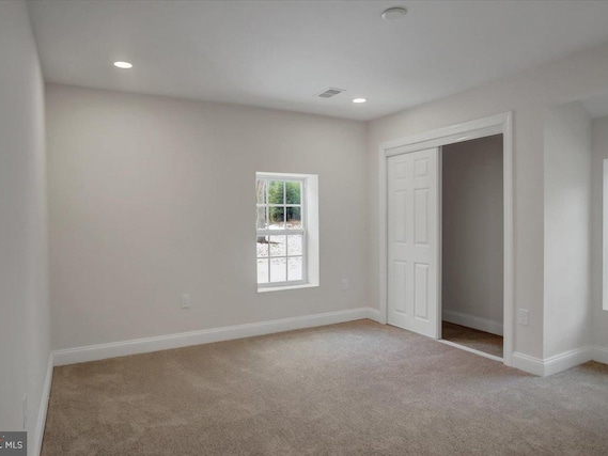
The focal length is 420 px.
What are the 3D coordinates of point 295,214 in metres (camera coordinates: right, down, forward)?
(-0.10, -0.17, 5.09)

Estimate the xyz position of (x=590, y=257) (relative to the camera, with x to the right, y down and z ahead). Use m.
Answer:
(2.52, 0.26, 3.80)

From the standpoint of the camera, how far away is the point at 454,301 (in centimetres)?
534

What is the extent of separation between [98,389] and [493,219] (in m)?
4.22

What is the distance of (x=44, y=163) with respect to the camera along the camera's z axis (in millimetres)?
3354

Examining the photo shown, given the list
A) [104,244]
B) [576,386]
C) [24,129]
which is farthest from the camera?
[104,244]

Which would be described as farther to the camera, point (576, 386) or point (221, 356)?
point (221, 356)

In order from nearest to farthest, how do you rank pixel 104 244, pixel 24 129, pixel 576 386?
pixel 24 129
pixel 576 386
pixel 104 244

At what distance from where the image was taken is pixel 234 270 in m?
4.44

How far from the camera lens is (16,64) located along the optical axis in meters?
1.97

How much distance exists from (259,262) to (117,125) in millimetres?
2039

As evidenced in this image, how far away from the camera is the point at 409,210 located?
15.4ft

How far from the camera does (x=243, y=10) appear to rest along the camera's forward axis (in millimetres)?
2452

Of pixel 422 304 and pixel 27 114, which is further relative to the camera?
pixel 422 304

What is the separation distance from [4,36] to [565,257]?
3991mm

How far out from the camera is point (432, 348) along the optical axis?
4.13 meters

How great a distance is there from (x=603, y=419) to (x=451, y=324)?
257 cm

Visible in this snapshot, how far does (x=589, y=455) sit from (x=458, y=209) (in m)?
3.30

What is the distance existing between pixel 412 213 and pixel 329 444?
2.84m

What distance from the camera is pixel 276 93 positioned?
4062mm

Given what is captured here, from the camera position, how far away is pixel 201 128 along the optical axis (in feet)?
14.0

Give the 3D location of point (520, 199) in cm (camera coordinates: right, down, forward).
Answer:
(179, -24, 354)

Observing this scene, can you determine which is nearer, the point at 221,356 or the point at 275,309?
the point at 221,356
